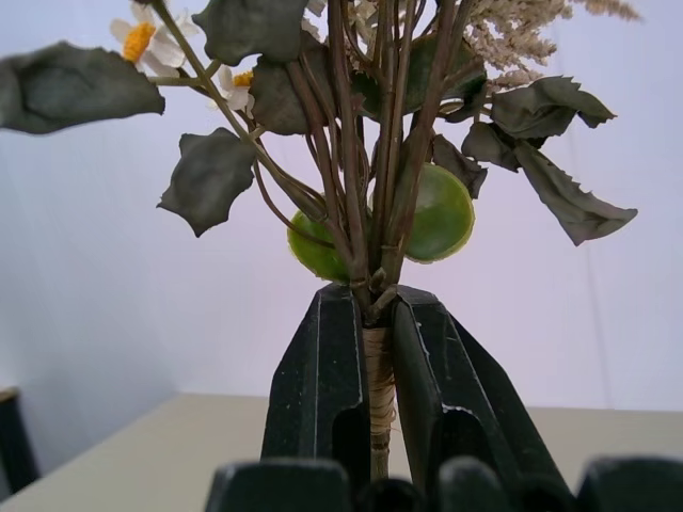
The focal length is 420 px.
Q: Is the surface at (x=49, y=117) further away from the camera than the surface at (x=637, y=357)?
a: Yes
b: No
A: b
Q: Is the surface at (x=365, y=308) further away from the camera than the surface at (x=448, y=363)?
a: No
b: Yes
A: b
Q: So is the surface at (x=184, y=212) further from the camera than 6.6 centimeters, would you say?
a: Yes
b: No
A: a
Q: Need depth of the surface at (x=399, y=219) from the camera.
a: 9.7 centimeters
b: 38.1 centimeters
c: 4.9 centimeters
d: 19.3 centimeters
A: a
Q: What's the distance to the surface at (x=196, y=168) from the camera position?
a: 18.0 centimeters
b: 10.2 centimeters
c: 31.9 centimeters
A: b
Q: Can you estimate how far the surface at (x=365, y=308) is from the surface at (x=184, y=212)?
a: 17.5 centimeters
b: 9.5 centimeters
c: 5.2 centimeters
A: c
